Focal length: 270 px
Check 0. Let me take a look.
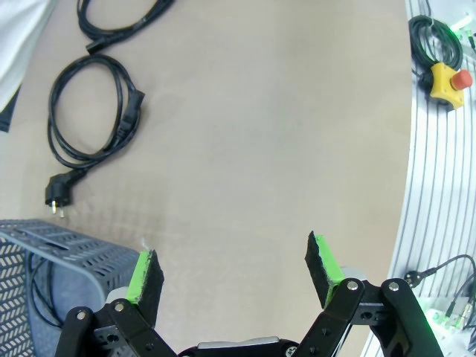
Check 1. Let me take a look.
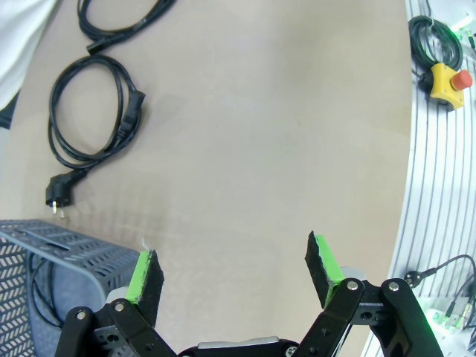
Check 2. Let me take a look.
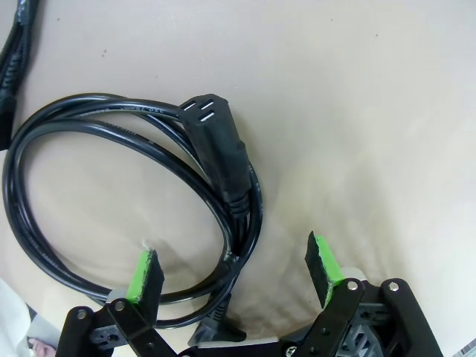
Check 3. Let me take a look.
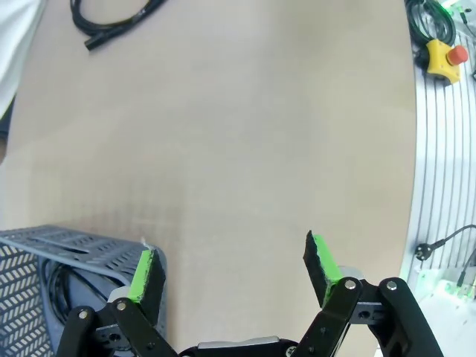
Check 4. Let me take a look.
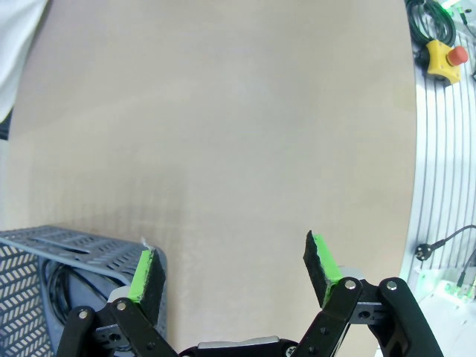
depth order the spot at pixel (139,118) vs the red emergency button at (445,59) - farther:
The red emergency button at (445,59)
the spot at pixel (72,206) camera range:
0.310m
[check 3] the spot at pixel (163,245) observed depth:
0.311m
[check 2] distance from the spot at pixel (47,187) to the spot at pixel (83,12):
0.104m
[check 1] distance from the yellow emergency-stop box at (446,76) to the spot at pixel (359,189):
0.361m
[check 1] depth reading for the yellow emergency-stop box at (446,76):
0.397m
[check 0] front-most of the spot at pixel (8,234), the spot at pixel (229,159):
The spot at pixel (8,234)
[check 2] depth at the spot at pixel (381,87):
0.123m
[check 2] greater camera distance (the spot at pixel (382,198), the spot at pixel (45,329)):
The spot at pixel (45,329)
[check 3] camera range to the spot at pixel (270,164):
0.310m
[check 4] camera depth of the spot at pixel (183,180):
0.310m
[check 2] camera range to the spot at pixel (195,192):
0.131m
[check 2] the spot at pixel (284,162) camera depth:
0.139m
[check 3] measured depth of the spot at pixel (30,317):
0.271m
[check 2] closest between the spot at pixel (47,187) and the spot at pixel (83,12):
The spot at pixel (83,12)
